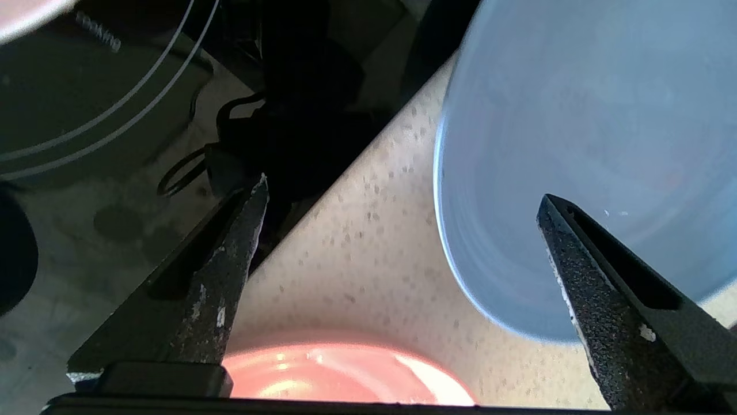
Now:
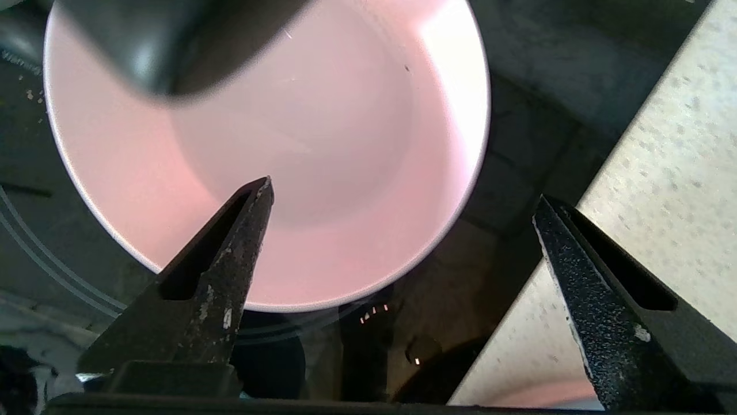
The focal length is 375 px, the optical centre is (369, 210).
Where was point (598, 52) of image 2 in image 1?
out of view
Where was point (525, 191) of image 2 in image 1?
[329, 81]
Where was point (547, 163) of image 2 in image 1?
[365, 53]
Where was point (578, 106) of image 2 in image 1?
out of view
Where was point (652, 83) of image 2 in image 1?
out of view
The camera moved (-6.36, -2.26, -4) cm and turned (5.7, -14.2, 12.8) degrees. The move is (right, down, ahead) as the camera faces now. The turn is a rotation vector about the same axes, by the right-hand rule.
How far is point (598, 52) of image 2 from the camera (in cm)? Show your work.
Match in image 1: out of view, so can't triangulate
Depth ≈ 16.9 cm
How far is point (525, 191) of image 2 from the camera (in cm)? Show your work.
Match in image 1: (329, 81)
Lens distortion: small
Corrected for the turn = (329, 81) rotated by (-5.7, 14.2, -12.8) degrees = (399, 123)
Parallax in x = 399 - 525 = -126 px
Pixels from centre = 399 - 369 = 30 px
Depth = (focal length × move right - pixels from centre × move ahead) / parallax = (375 × (-6.36) - 30 × (-4)) / (-126) = (-2385 - (-120)) / (-126) = -2265 / (-126) = 18.0 cm
